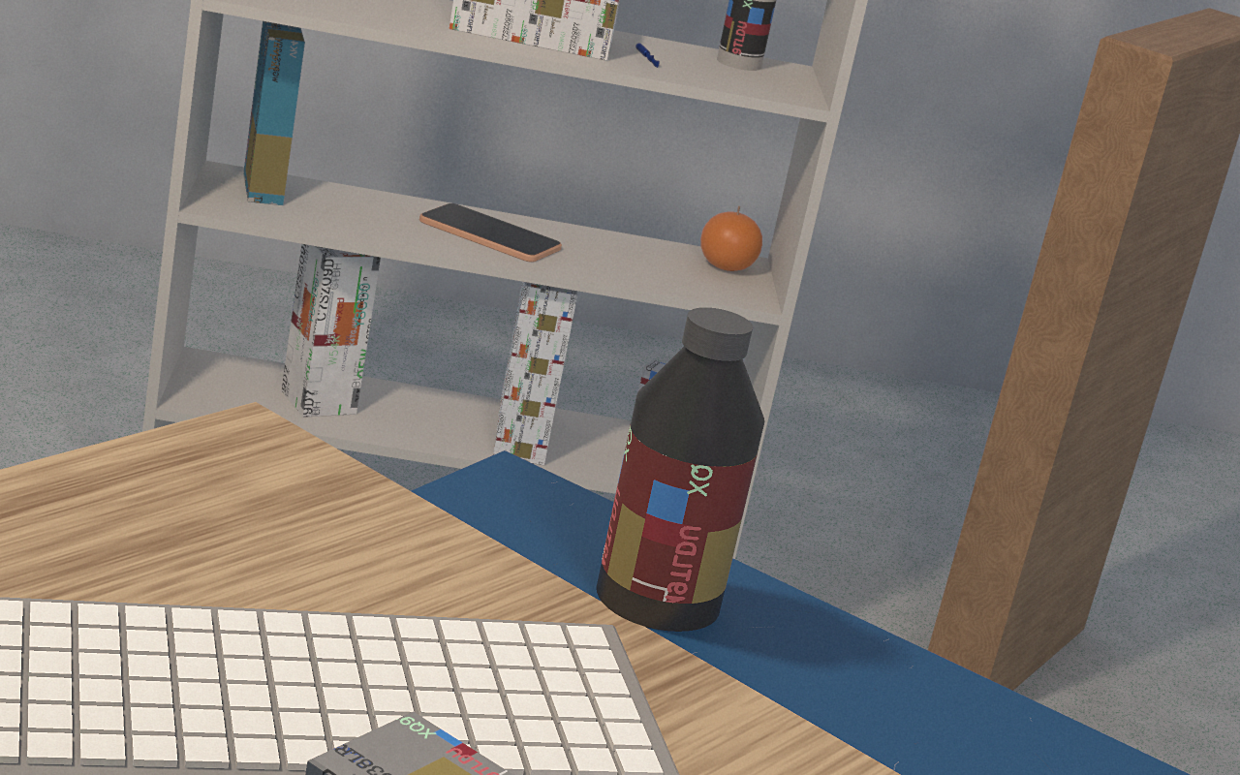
point <707, 387> depth from viewpoint (centimetres): 95.8
farther of point <534, 507> and the keyboard seen at <307, 690>: point <534, 507>
the bottle seen at <684, 480> camera range (centimetres): 96.4
